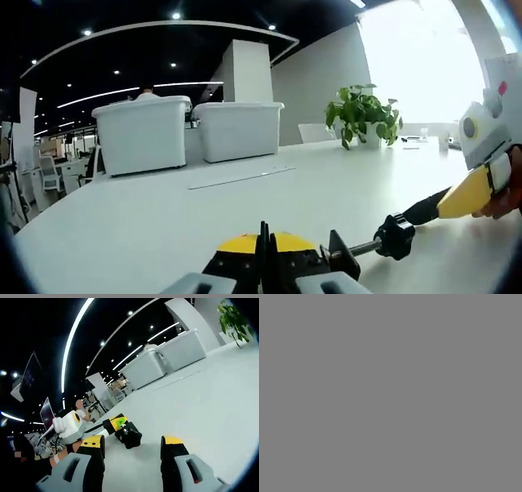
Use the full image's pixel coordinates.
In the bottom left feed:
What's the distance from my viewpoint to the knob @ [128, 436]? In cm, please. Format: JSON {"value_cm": 13.1}
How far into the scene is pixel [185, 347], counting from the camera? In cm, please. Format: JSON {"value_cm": 48.7}
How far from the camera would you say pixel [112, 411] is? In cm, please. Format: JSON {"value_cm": 61.3}
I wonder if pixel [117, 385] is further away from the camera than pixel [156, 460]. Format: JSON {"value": true}
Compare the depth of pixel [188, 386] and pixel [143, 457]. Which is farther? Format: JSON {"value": "pixel [188, 386]"}
